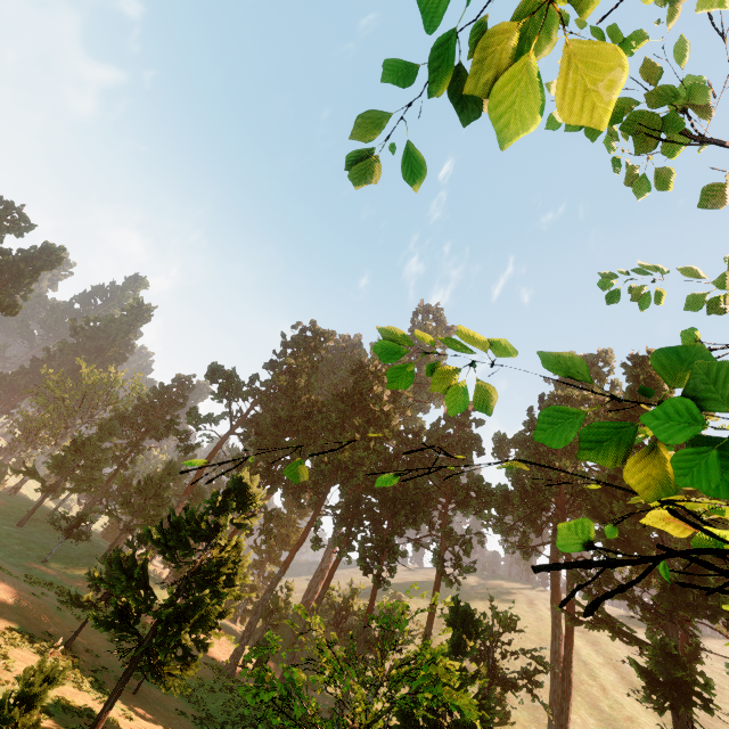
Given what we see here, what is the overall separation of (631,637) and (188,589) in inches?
1029

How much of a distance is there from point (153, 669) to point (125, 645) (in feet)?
61.4

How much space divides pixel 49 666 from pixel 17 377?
87735 mm

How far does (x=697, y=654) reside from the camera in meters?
23.0

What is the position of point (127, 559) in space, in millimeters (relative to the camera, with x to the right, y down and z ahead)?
(-13724, 11288, 21062)

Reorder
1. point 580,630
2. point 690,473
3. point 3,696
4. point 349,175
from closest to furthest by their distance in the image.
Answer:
point 690,473, point 349,175, point 3,696, point 580,630

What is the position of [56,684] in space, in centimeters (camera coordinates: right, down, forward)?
(-531, 550, 628)

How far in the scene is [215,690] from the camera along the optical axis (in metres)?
23.6

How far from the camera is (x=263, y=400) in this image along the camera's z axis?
44.1 meters

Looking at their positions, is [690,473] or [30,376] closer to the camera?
[690,473]

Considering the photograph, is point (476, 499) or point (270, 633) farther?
point (476, 499)

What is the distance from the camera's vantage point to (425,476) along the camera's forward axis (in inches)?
1337

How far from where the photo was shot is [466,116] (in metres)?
2.04

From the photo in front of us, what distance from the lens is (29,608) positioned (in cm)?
2036

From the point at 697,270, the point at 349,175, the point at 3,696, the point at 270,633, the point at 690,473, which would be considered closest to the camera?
the point at 690,473

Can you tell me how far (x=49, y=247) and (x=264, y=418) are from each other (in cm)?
5810

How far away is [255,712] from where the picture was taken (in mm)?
22031

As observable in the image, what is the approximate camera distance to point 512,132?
127 centimetres

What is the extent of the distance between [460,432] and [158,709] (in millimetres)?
32148

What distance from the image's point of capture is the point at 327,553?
45344 millimetres

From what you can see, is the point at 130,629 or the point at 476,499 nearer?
the point at 130,629

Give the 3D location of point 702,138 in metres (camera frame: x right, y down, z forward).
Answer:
(3.00, -2.01, 3.24)

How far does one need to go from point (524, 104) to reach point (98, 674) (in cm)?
2699
